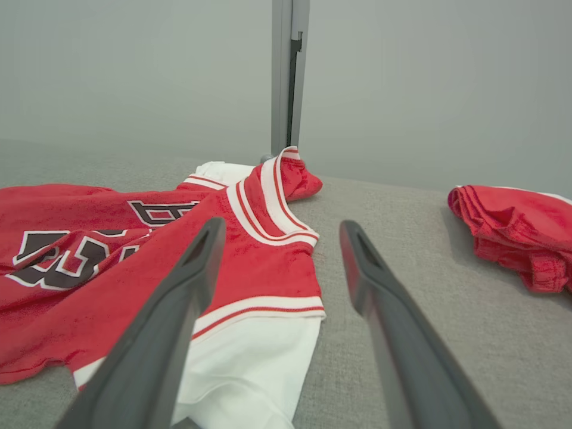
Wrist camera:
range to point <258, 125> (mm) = 660
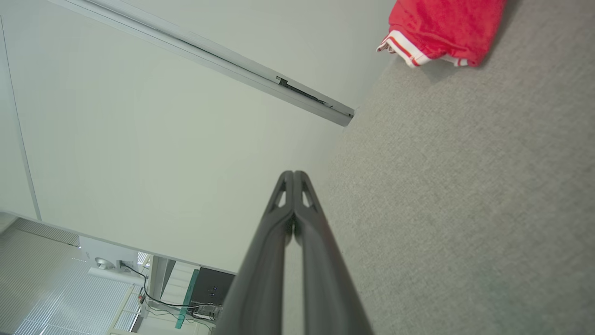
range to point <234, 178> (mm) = 860
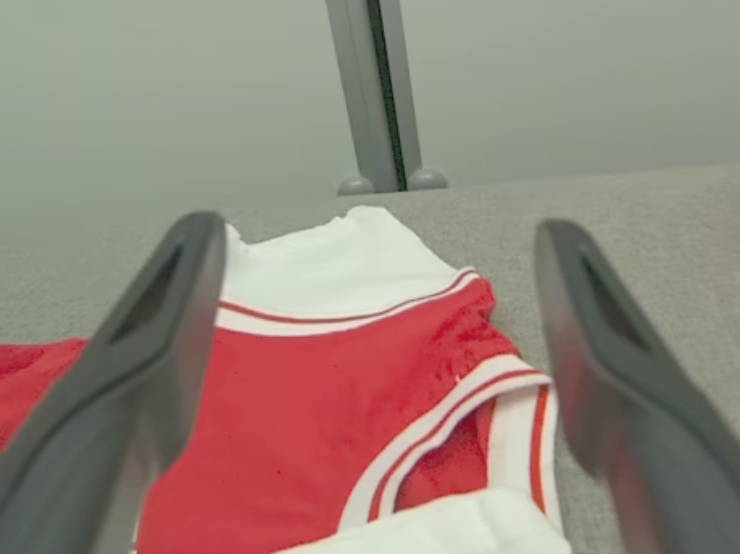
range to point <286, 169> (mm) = 790
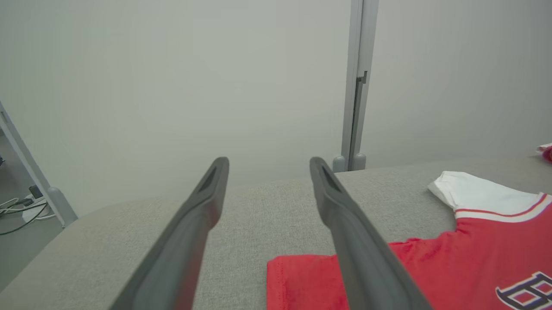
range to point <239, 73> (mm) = 563
